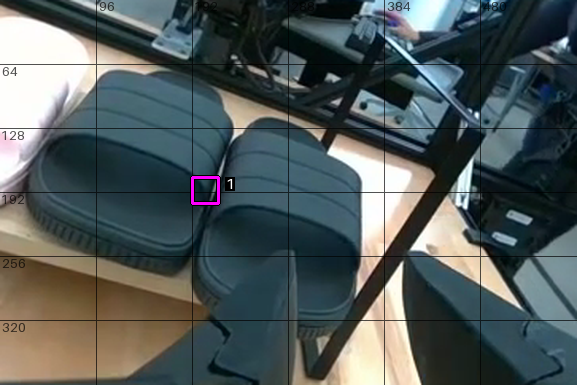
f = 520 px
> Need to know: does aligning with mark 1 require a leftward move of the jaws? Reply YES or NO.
YES.
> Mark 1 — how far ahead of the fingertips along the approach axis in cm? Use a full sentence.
The forward offset of mark 1 from the gripper's fingertips along the gripper's axis is 16.5 centimetres.
